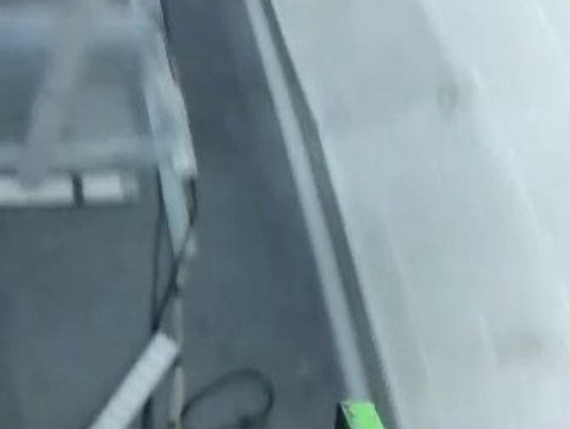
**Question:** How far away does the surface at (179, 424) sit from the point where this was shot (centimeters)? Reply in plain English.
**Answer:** The distance between the lens and the surface at (179, 424) is 124.7 cm.

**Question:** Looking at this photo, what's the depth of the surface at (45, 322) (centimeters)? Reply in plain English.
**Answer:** In this image, the depth of the surface at (45, 322) is roughly 120.9 cm.

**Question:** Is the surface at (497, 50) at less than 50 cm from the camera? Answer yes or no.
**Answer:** No

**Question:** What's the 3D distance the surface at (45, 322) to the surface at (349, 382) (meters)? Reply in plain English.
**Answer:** The actual distance between the surface at (45, 322) and the surface at (349, 382) is close to 0.731 m.

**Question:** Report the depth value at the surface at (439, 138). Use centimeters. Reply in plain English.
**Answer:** The z-distance from the camera to the surface at (439, 138) is 127.8 cm.

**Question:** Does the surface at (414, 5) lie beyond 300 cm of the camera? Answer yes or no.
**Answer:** No

